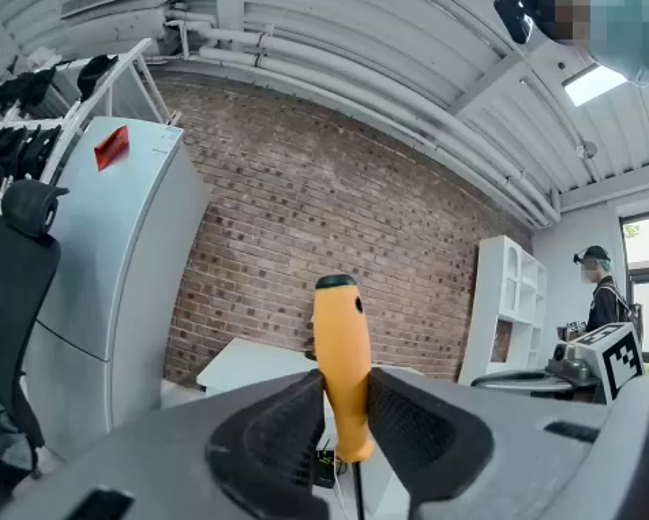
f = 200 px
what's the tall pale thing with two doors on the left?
A fridge
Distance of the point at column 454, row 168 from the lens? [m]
1.70 m
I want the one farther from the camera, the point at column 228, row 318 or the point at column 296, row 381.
the point at column 228, row 318
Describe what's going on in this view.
A gripper with two black fingers is holding a screwdriver with an orange handle in a workshop-like room with a brick wall. A fridge and a black chair are on the left, and white shelving and a person in a cap are on the right. White pipes run along the ceiling.
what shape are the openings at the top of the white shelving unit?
Arched, rounded at the top
